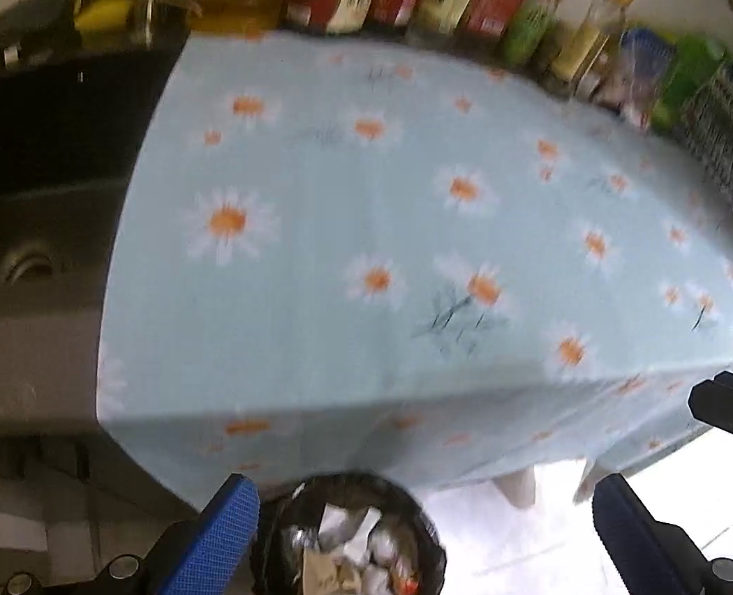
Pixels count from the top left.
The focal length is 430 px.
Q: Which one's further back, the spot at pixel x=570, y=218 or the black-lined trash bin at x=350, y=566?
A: the black-lined trash bin at x=350, y=566
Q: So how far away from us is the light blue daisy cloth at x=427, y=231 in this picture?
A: 30.1 centimeters
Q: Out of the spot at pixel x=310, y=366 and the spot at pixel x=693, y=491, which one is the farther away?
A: the spot at pixel x=693, y=491
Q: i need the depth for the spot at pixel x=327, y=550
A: 49.5 centimeters
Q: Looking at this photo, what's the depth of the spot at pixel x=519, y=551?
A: 99.0 centimeters
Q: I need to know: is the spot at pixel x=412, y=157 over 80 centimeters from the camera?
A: no
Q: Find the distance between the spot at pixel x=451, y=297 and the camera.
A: 27.4 centimeters
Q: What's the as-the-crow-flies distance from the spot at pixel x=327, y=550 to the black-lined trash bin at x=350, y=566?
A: 3.8 centimeters
